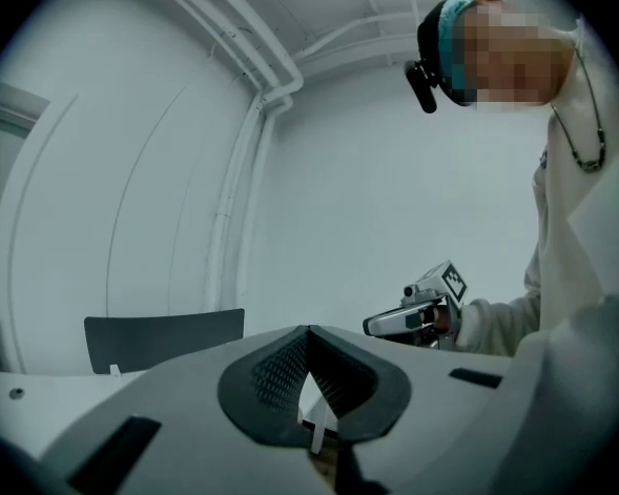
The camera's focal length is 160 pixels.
Need depth of the surface at [171, 262] from the camera. Use inches. Answer in a sentence. Answer: Along the camera's viewing axis, the surface at [171, 262] is 26.4 in out.
What depth would a depth sensor at the camera report for the surface at [212, 228], in inches? Answer in a sentence. Answer: The surface at [212, 228] is at a depth of 35.7 in.
If I'm looking through this camera, how far away is the surface at [455, 228], in inches? Answer in a sentence. Answer: Judging by eye, the surface at [455, 228] is 29.6 in from the camera.
From the viewpoint of this shot, is the surface at [244, 316] under 20 in away? Answer: No.
i need the depth for the surface at [203, 316]
Use inches. Answer in a sentence. Answer: In camera coordinates, the surface at [203, 316] has a depth of 26.7 in.
Can you tell how far the surface at [370, 107] is from the camera, in inches? Answer in a sentence. Answer: The surface at [370, 107] appears at a camera distance of 45.5 in.
Report the depth value at the surface at [328, 384]. Use inches. Answer in a sentence. Answer: The surface at [328, 384] sits 3.0 in from the camera.
How far are the surface at [455, 228] and the surface at [244, 316] from each other, in inches? Answer in a sentence. Answer: distance from the surface at [455, 228] to the surface at [244, 316] is roughly 57.2 in
